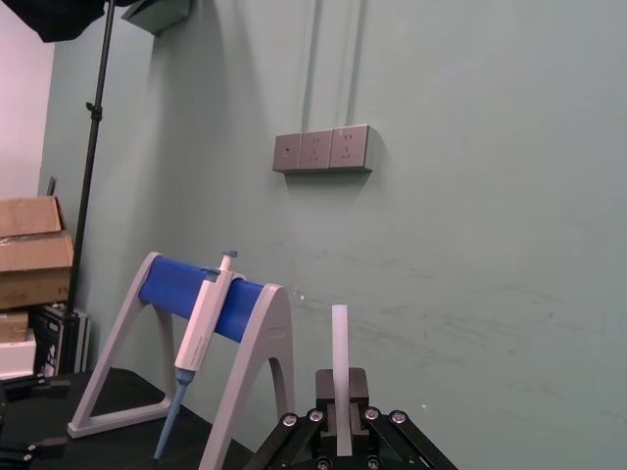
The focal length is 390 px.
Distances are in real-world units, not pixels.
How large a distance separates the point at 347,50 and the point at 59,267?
1.474 meters

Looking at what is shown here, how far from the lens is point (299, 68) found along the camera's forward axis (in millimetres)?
952

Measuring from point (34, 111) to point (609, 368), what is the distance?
2762 mm

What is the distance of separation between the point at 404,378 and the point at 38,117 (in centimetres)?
250.4

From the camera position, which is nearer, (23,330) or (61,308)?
(23,330)

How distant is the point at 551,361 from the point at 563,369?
0.018 m

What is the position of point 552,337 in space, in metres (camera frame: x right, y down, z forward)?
(0.350, 0.144, 0.571)

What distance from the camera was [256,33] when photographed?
1.073 m

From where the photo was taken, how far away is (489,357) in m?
0.623

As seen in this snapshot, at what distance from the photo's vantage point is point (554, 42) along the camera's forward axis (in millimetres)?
604

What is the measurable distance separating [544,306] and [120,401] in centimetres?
72.0

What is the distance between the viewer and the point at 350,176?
0.829 m

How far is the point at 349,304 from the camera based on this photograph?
80.2cm

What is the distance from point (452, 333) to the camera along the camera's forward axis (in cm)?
66.4

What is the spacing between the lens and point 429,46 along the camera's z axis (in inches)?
29.05

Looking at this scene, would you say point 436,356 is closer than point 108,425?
No

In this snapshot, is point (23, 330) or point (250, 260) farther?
point (23, 330)

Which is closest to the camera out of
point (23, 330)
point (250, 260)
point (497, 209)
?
point (497, 209)

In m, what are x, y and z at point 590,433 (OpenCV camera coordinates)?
(0.379, 0.268, 0.532)

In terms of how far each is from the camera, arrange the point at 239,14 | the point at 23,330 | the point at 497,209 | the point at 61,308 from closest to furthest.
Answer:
the point at 497,209 < the point at 239,14 < the point at 23,330 < the point at 61,308

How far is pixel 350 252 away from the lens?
0.812 m

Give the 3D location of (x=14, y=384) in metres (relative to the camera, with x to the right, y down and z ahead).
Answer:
(-0.312, 0.148, 0.394)

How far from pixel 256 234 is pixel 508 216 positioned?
0.602 meters
